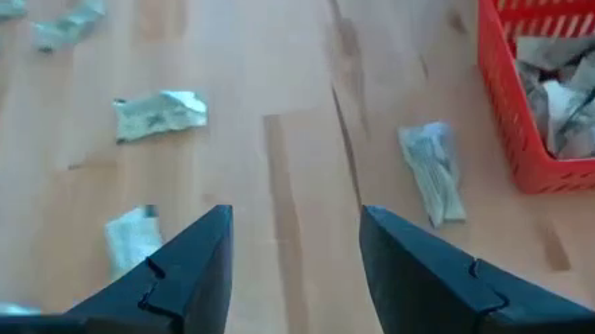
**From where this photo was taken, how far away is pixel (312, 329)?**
8.1 in.

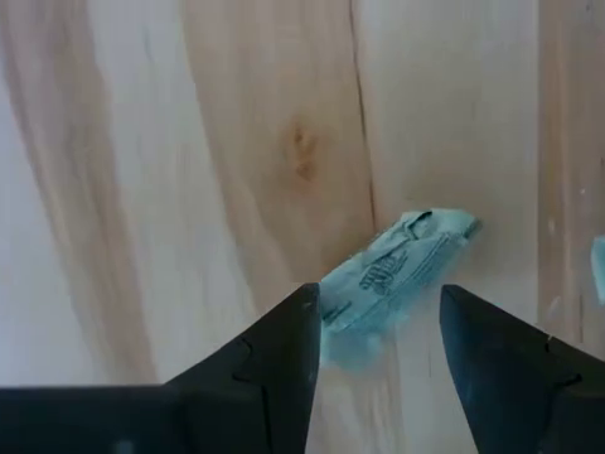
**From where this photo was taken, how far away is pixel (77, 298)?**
4.7 in.

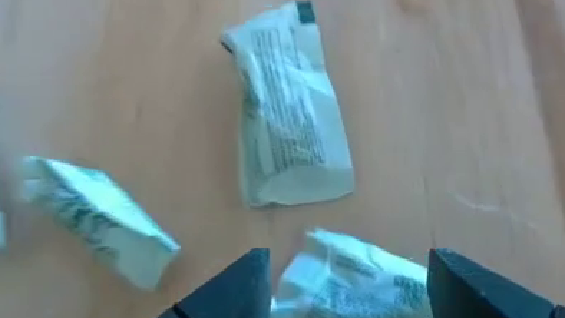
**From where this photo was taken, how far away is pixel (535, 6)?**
5.6 in.

